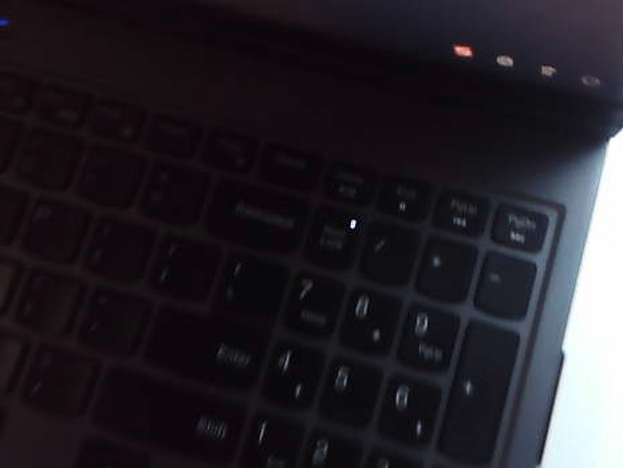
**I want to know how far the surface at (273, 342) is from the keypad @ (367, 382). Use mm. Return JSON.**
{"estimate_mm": 27}

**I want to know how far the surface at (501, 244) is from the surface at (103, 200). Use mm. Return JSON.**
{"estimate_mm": 108}

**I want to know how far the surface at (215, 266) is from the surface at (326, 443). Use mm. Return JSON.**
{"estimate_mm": 55}

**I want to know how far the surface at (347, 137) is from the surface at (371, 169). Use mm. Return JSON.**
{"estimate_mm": 11}

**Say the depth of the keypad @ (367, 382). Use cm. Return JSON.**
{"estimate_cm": 15.4}

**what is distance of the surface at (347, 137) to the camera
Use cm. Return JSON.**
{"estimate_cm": 16.7}

